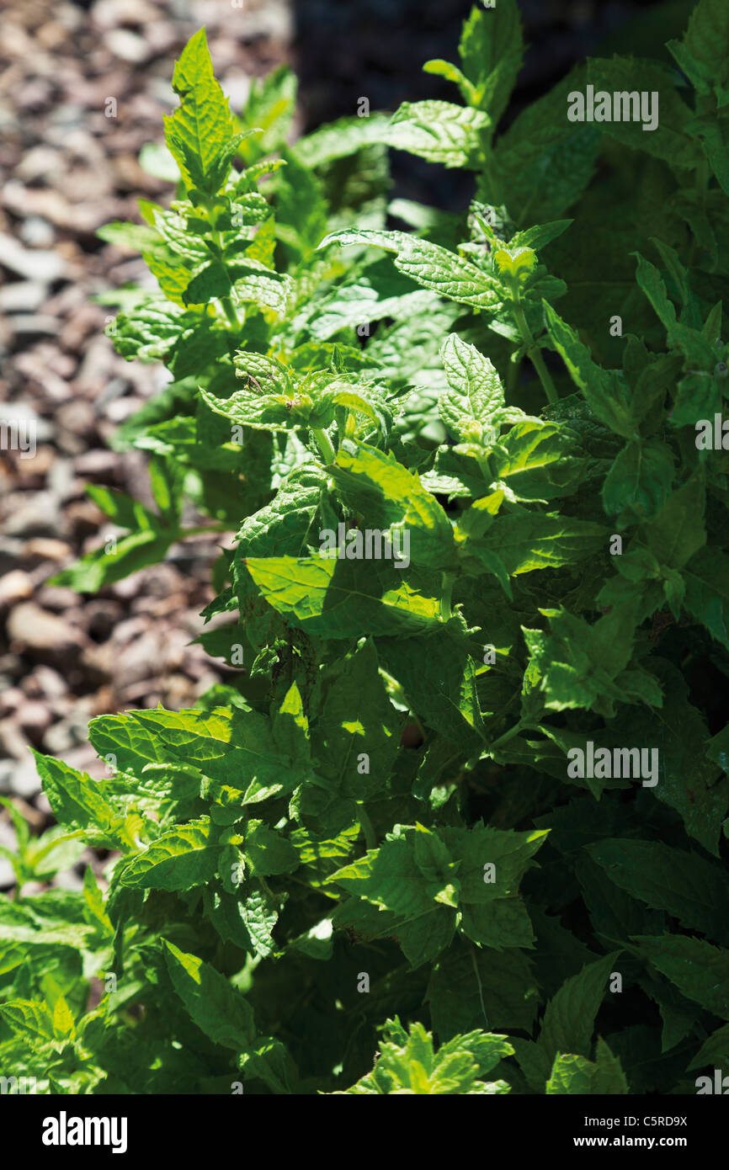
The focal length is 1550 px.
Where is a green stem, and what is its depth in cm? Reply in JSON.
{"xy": [531, 345], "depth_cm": 39.2}
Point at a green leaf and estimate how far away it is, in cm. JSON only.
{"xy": [341, 597], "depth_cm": 36.2}
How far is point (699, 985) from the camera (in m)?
0.371
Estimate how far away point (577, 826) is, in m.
0.406
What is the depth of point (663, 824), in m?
0.417
